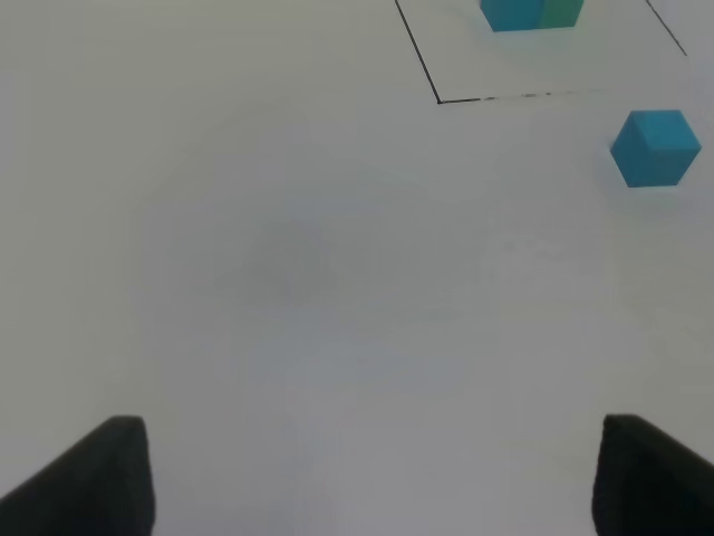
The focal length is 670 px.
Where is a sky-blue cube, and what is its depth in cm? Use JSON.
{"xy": [655, 150], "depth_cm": 47.8}
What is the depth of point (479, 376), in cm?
39.4
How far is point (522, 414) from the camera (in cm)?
38.2
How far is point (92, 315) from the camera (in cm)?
39.3
